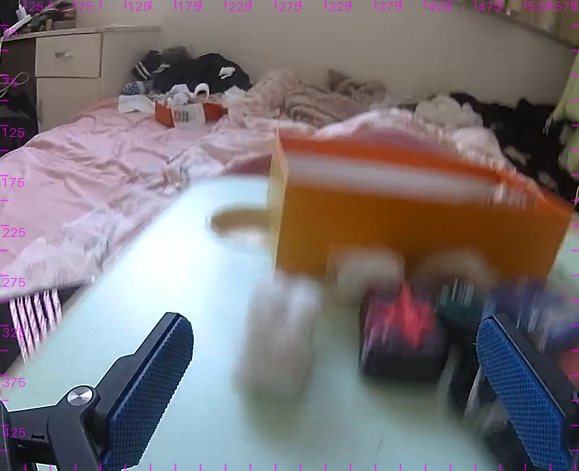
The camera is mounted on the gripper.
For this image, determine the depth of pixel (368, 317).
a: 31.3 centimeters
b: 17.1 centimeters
b

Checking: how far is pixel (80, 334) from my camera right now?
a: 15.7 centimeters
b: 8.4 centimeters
a

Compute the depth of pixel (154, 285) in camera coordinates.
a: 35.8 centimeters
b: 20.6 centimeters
b

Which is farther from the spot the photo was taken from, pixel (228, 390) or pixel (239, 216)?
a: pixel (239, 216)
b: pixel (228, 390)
a

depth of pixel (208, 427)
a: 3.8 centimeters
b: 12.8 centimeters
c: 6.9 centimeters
b

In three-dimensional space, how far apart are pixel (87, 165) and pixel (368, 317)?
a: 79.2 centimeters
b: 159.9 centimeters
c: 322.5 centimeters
a

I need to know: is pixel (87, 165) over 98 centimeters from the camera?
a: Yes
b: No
b

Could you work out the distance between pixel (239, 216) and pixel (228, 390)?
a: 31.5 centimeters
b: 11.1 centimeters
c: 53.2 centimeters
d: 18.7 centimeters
d

